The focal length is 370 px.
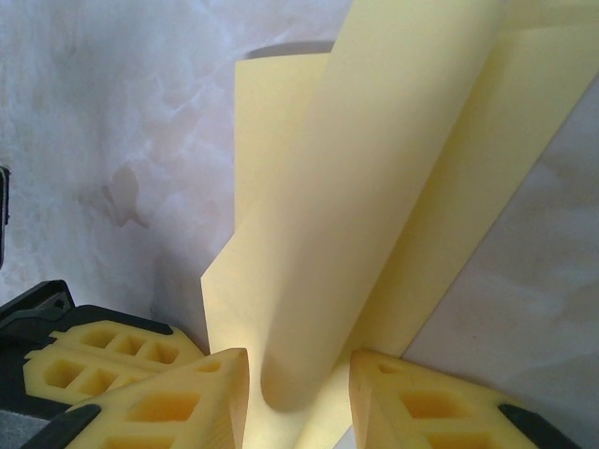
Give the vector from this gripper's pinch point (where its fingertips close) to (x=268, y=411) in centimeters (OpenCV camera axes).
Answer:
(-1.0, 1.7, 1.1)

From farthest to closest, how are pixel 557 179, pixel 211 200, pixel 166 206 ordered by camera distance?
pixel 166 206 → pixel 211 200 → pixel 557 179

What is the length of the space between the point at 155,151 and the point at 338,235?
0.09m

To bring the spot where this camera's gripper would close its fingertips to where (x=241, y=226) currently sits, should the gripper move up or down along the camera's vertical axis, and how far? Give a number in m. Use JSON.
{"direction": "up", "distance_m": 0.036}

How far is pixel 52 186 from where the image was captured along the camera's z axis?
0.23 meters

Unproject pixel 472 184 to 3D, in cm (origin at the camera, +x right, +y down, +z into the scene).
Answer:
(3.2, -0.8, 6.7)

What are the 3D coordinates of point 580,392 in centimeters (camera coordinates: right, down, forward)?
(4.8, 2.8, 6.2)

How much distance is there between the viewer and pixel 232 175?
112 mm

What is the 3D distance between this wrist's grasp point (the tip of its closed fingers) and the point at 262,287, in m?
0.02

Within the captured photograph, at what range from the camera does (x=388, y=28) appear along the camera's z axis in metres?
0.07

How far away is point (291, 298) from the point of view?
90 mm

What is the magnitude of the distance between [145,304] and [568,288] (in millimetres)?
163

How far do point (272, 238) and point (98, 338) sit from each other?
0.09 m

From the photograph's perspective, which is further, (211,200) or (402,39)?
(211,200)

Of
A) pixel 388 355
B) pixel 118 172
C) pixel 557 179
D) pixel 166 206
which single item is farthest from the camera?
pixel 118 172

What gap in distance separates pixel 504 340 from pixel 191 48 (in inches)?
4.54

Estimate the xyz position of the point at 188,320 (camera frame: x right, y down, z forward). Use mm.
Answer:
(-44, 37, 147)

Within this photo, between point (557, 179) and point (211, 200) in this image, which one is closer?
point (557, 179)

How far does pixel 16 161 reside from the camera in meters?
0.28

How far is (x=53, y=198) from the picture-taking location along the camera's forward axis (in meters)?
0.23

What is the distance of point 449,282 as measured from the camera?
0.242 ft

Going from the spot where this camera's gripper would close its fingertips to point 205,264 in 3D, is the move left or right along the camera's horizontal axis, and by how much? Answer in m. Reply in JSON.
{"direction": "left", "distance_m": 0.034}

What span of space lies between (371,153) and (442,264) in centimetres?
2.6

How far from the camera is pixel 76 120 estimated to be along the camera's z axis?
0.612 ft

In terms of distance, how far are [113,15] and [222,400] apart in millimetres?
150

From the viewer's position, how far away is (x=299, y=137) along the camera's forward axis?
0.08m
